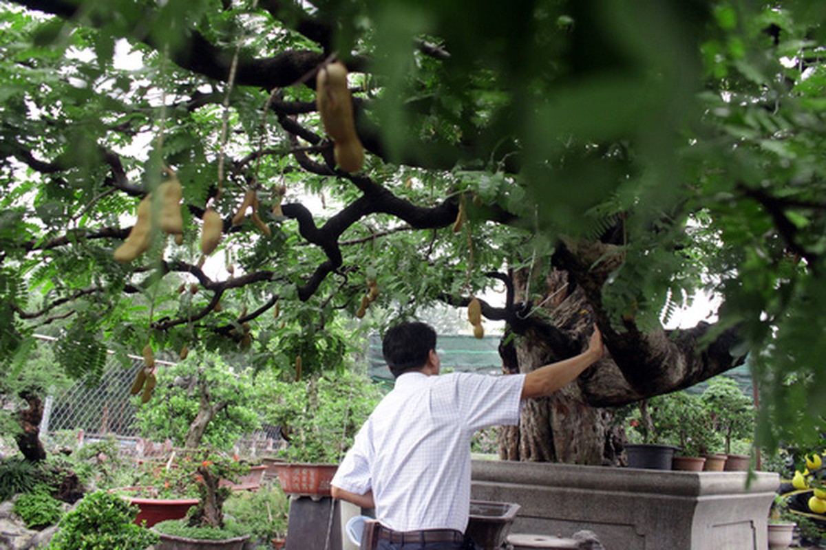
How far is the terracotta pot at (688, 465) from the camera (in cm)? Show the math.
Endpoints: (671, 463), (704, 464)
Actual span ≈ 22.1 cm
Span in the image = √((704 − 671)² + (464 − 463)²) = 33 px
Focal length ≈ 700 px
Depth = focal length × actual span / span in the image = 700 × 22.1 / 33 = 468.8 cm
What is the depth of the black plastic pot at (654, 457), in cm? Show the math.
Endpoints: (624, 450), (675, 453)
Actual span ≈ 31.8 cm
Span in the image = √((675 − 624)² + (453 − 450)²) = 51 px
Depth = focal length × actual span / span in the image = 700 × 31.8 / 51 = 436.5 cm
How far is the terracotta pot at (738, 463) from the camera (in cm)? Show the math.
Endpoints: (725, 463), (749, 463)
Actual span ≈ 18.7 cm
Span in the image = 749 − 725 = 24 px
Depth = focal length × actual span / span in the image = 700 × 18.7 / 24 = 545.4 cm
